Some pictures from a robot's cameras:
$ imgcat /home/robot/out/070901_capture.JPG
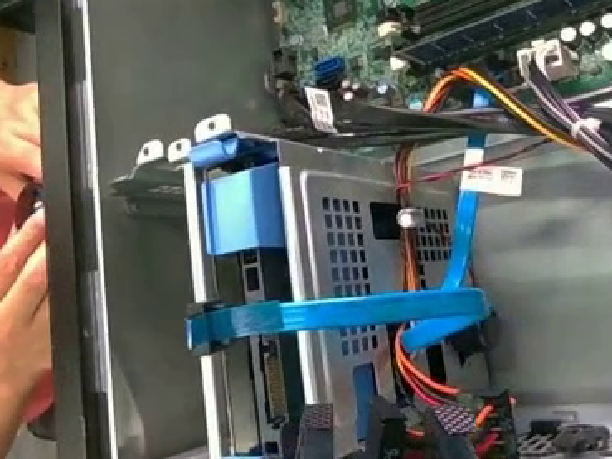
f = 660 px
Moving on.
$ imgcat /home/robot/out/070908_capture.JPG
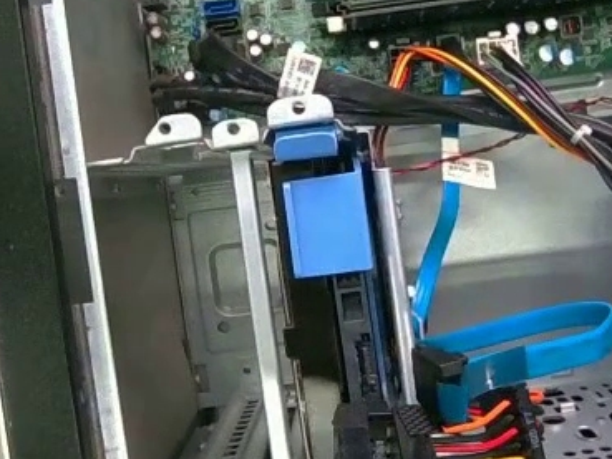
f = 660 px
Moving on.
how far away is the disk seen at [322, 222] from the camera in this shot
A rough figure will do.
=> 176mm from the camera.
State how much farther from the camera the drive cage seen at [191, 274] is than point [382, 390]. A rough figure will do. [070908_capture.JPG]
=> I'd say 151mm.
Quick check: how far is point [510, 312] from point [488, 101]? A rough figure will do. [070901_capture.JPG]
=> Around 110mm.
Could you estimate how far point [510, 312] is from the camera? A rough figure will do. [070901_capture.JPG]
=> Roughly 325mm.
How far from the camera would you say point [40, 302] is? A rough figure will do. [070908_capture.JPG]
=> The depth is 166mm.
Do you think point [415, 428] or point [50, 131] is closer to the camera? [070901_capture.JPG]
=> That's point [415, 428].
